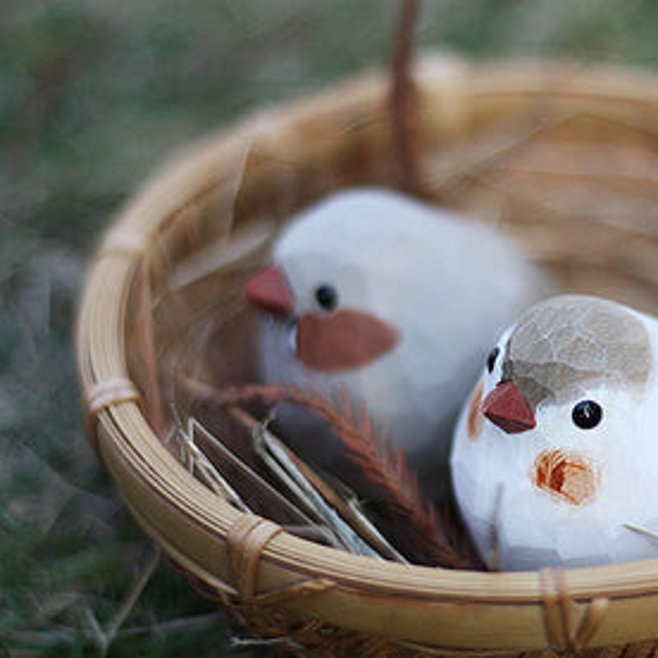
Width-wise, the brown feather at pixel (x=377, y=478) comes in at 11 millimeters.
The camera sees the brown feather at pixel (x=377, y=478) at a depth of 300 millimeters.
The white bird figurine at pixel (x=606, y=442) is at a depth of 289 millimeters.
